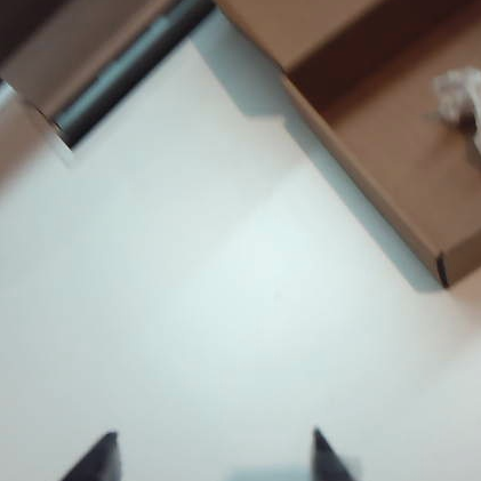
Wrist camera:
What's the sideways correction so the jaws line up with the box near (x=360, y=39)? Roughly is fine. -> right: 8 cm
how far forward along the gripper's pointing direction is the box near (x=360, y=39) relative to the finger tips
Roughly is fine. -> around 35 cm
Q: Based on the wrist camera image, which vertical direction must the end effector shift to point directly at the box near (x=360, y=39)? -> up
